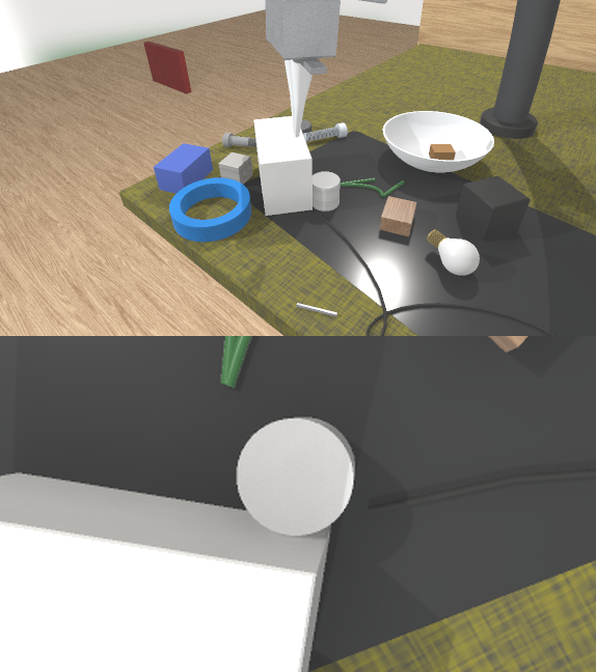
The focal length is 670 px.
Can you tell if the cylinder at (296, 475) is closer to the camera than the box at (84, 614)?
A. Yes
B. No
B
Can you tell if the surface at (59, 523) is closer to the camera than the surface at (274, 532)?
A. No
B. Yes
B
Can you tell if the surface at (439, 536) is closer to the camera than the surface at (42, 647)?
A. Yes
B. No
B
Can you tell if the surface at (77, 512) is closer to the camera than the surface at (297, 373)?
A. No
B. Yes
B
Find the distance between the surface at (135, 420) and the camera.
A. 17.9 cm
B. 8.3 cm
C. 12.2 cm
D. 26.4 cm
D
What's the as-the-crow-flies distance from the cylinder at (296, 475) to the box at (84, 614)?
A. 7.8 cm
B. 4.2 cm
A
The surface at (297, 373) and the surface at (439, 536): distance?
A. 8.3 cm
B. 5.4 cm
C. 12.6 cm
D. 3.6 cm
A
